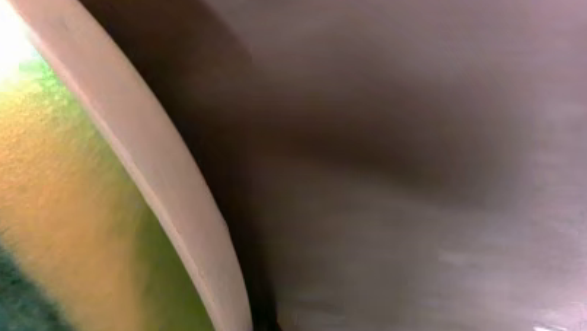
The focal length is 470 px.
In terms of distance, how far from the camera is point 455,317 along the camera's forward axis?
0.08m

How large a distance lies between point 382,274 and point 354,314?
0.01m

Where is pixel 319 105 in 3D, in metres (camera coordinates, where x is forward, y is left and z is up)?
(0.069, -0.004, 0.009)

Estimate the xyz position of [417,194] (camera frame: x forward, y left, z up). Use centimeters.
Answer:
(7.1, -1.8, -0.4)

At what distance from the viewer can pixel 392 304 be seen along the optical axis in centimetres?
8.2

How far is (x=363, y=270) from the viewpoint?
81 millimetres

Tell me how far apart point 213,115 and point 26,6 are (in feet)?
0.10

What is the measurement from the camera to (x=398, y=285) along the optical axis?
0.262 ft

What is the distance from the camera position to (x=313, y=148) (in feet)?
0.24

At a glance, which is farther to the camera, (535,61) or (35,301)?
(35,301)

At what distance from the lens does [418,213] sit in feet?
0.24

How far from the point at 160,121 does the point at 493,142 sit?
0.05 m

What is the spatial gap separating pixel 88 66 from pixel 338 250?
0.160 ft

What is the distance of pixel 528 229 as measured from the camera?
0.07 meters

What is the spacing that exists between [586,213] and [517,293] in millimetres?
16

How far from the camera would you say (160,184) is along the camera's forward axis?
6.7cm

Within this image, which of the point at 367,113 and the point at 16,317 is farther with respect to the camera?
the point at 16,317

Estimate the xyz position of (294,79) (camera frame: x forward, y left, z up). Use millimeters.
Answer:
(68, 0, 12)

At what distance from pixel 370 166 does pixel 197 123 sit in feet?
0.10

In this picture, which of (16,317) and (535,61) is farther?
(16,317)

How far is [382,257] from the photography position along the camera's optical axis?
78 mm
